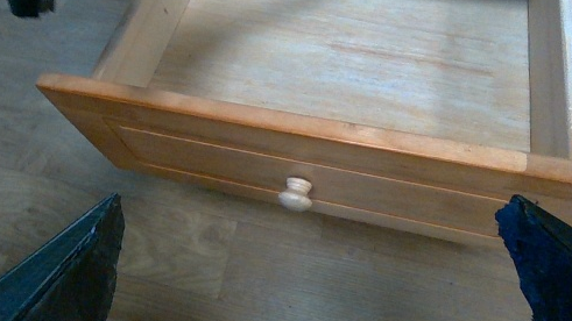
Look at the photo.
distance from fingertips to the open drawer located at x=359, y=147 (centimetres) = 16.8
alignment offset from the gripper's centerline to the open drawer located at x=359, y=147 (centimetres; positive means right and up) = 4.4, -8.4
